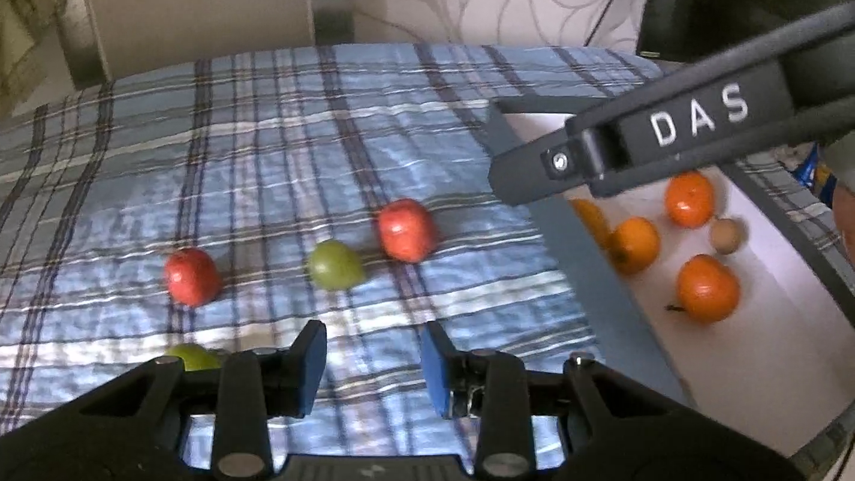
[request] Does nudging the green fruit near [333, 263] on its right side, as the camera sees it, move it farther or closer, relative to the small red fruit near [193, 279]?
[reply] closer
[request] Want the small red fruit near [193, 279] closer to the image centre? Push it from which side, right or left?
[reply] left
[request] Hooking the blue plaid cloth near [250, 158] and towing it leftward across the picture would take it which way, away from the centre or toward the centre?
[reply] away from the centre
[request] Turn this picture through a half turn: is the blue plaid cloth near [250, 158] then on the left or right of it?
[reply] right
